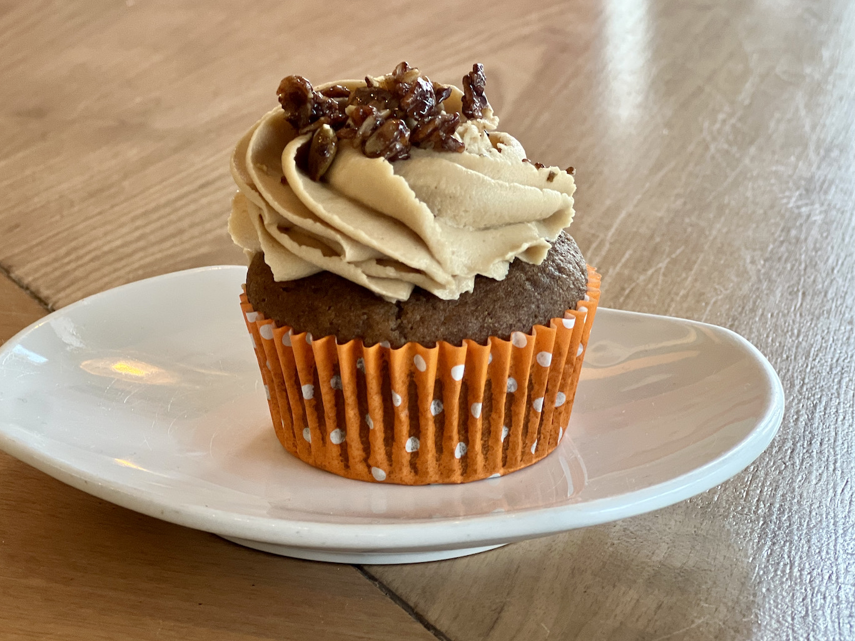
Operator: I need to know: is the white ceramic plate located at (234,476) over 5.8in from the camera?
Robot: yes
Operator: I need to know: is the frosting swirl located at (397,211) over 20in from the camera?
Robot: no
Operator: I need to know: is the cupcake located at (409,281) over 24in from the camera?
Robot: no
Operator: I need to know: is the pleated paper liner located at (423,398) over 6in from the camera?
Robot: yes
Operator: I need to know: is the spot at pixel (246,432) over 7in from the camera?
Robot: yes
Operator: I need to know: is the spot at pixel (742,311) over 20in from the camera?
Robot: no
